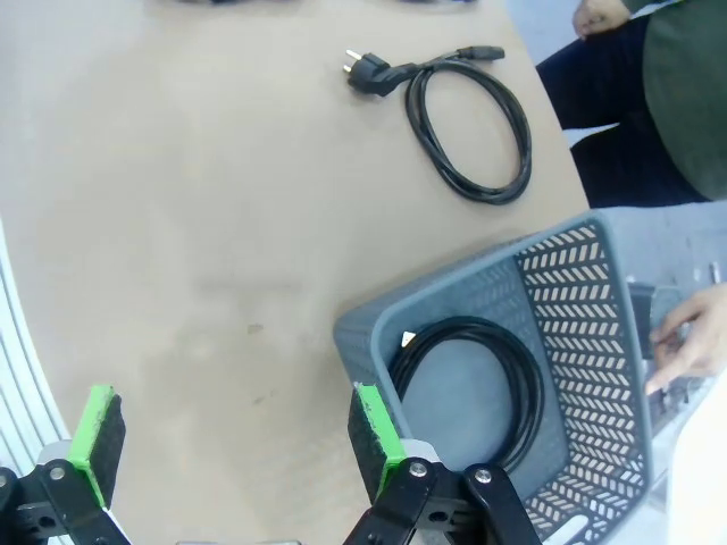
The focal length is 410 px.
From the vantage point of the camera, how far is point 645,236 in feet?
4.46

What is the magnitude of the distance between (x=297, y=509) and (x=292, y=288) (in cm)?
20.1

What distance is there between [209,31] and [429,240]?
0.28 metres

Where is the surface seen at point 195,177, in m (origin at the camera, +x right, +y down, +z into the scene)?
(-0.134, -0.090, 0.320)

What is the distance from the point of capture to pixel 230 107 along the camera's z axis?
0.33m

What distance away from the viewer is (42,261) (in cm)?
28.2

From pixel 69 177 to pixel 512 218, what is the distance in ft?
1.27

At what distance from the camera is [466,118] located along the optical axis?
13.46 inches

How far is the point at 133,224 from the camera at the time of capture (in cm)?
30.6

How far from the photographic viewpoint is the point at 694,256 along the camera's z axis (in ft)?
4.52

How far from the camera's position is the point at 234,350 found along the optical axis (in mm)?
336

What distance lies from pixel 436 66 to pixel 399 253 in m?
0.18

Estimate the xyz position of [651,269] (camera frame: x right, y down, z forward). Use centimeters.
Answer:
(116.5, -6.2, 135.5)

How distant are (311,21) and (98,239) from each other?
28.3cm

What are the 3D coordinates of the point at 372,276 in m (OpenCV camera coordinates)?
(0.012, -0.007, 0.342)

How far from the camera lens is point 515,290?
383 mm

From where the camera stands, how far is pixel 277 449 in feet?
1.12

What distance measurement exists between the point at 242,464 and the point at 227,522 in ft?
0.20
